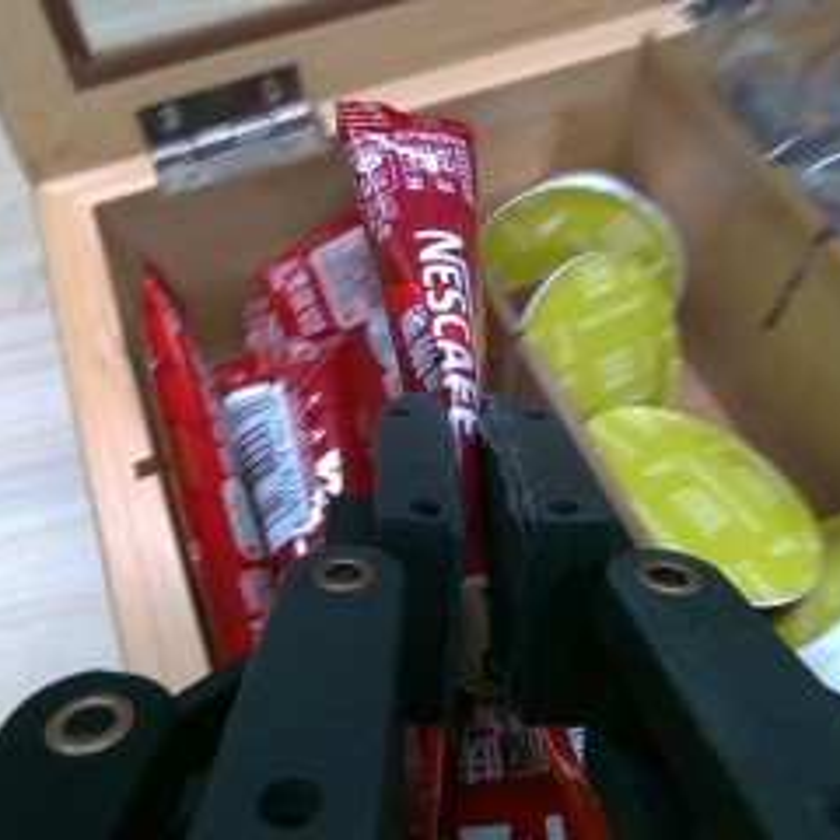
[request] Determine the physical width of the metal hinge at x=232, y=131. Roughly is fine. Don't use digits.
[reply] two centimetres
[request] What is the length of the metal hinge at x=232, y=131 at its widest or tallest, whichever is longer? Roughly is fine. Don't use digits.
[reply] four centimetres
